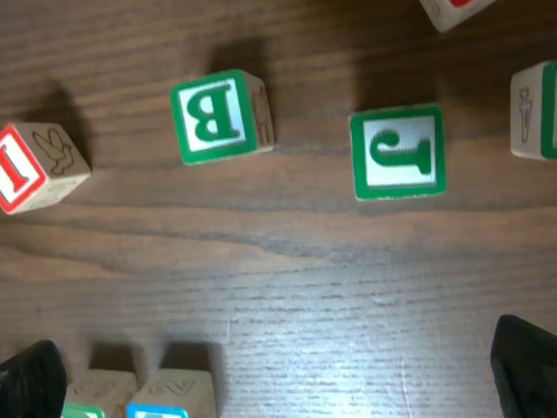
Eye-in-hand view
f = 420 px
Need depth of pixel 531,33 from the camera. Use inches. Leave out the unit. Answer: 6.1
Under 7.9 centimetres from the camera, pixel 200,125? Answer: No
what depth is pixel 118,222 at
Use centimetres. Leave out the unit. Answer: 20.4
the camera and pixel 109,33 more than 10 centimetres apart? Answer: Yes
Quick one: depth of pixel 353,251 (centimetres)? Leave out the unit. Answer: 18.2
